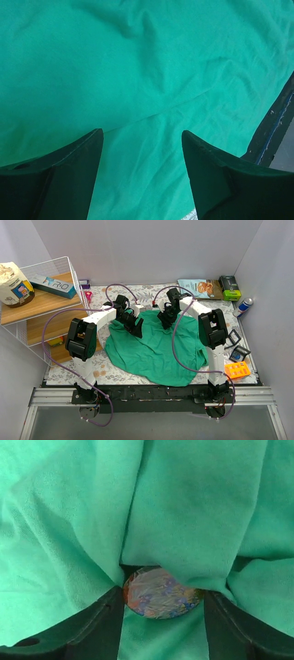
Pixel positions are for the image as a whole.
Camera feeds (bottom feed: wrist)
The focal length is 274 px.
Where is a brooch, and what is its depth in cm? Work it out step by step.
Pixel: (161, 594)
Opposite edges: (127, 578), (187, 612)
Size in pixels = sqrt((187 - 127)**2 + (612 - 578)**2) = 69 px
Actual size ~ 3.6 cm
Distance from the camera = focal length * actual size / size in pixels = 274 * 3.6 / 69 = 14.3 cm
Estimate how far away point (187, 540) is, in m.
0.123
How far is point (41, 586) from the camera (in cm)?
16.0
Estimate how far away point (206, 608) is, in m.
0.136
